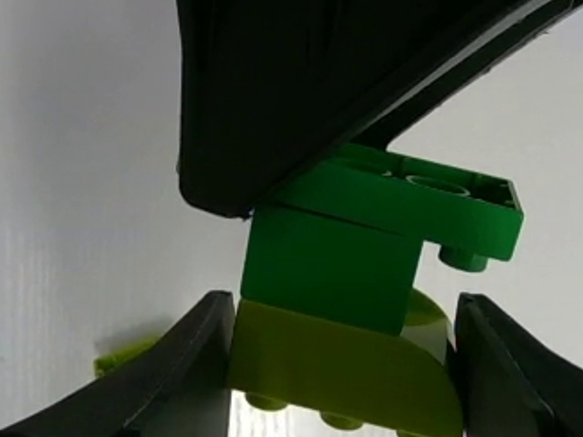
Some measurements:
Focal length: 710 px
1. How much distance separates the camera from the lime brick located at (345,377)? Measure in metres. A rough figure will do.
Roughly 0.13 metres.
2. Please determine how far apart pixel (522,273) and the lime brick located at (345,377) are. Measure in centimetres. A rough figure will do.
Around 21 centimetres, point to point.
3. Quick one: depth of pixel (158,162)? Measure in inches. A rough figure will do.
It's about 11 inches away.
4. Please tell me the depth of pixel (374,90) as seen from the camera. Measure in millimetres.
101 millimetres, roughly.
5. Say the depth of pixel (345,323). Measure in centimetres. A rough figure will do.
13 centimetres.
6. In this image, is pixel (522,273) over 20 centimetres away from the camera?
Yes
